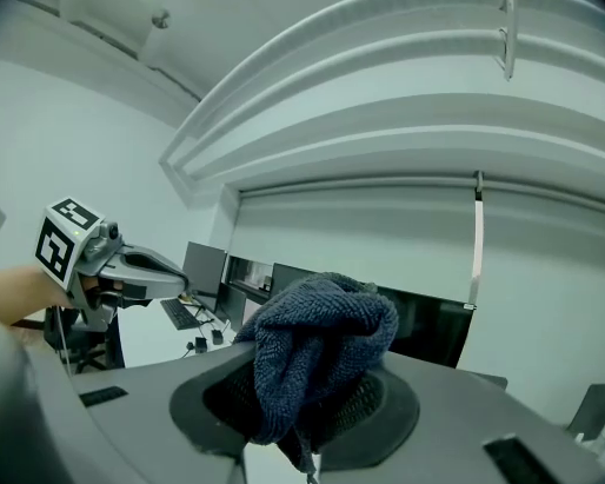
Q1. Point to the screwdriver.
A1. I don't see any screwdriver in this image.

Q2. Which sits further from the lens, the cloth at column 317, row 332 or pixel column 347, row 264? Tell me briefly.
A2. pixel column 347, row 264

